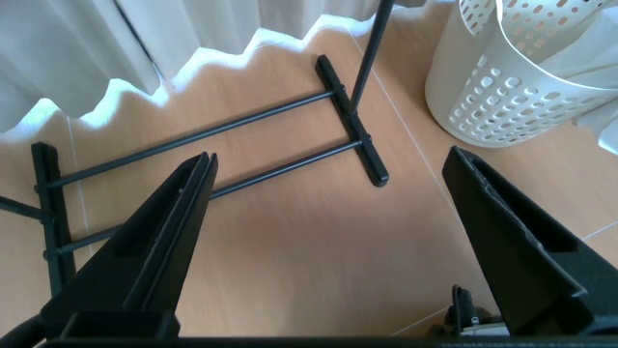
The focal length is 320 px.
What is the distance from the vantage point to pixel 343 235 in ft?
2.485

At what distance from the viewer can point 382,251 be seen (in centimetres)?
74.7

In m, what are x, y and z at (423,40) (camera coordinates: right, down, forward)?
(0.369, -0.426, 0.989)

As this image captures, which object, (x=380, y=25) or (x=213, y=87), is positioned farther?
(x=213, y=87)

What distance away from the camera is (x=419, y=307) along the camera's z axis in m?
0.704

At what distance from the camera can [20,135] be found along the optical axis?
0.822 metres

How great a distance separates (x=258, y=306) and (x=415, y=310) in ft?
1.147

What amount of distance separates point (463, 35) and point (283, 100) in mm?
465

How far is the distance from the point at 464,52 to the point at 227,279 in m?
0.707

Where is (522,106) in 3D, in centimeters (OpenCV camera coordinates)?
(43.9, -13.9, 63.3)

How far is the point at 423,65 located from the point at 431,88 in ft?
0.490

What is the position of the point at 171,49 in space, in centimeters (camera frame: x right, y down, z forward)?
(-33.4, -31.1, 77.9)

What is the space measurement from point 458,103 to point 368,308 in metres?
0.521

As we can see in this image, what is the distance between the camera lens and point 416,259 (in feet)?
2.436

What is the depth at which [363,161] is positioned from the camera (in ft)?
2.699

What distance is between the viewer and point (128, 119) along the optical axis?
852 mm

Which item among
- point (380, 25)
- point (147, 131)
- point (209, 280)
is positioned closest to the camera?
point (380, 25)

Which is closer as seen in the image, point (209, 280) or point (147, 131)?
point (209, 280)

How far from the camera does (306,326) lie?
26.87 inches

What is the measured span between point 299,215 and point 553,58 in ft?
2.326

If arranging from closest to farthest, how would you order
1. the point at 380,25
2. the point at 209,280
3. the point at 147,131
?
the point at 380,25
the point at 209,280
the point at 147,131

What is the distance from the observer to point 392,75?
933mm
